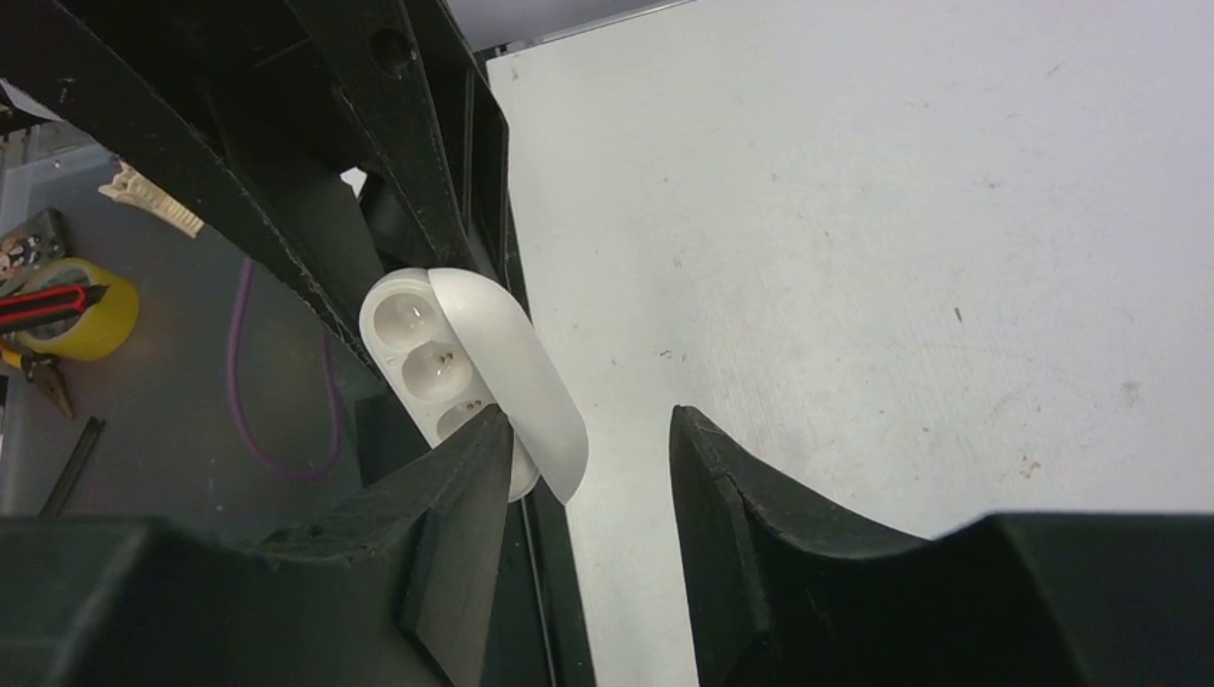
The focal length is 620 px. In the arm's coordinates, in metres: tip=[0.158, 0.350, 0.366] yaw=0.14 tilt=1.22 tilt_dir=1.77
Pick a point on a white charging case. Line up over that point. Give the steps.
White charging case: at (461, 358)
Going straight down, the gripper lands at: (670, 521)
Gap right in the image ≈ -0.029 m
Gap up in the image ≈ 0.014 m
Image right, in the arm's axes = (cos(yaw), sin(yaw)) = (cos(0.14), sin(0.14)) = (0.990, 0.140)
Image up, in the arm's axes = (-sin(yaw), cos(yaw)) = (-0.140, 0.990)
Move = gap right · image right + gap up · image up = -0.029 · (0.990, 0.140) + 0.014 · (-0.140, 0.990) = (-0.031, 0.010) m
Goal = tip + move = (0.158, 0.350) + (-0.031, 0.010) = (0.127, 0.360) m
Length of the move = √((-0.031)² + 0.010²) = 0.033 m
Lined up to begin with (within 0.02 m)? 0.033 ≥ 0.02, so no
